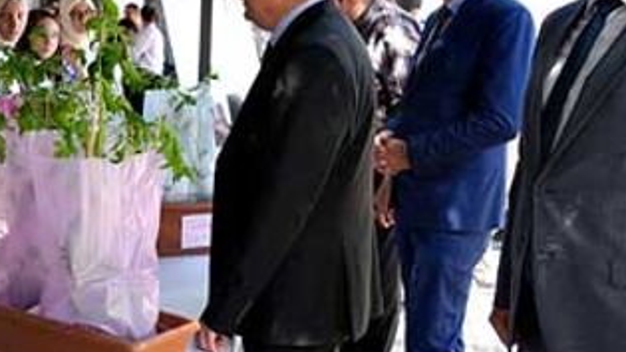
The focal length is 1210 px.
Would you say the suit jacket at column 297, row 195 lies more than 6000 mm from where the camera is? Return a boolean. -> false
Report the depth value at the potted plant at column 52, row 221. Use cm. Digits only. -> 233.1
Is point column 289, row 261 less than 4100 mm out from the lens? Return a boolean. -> true
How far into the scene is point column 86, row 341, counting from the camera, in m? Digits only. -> 2.234
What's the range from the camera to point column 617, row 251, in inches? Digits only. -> 98.7
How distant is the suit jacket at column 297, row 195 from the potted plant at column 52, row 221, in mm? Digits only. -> 647
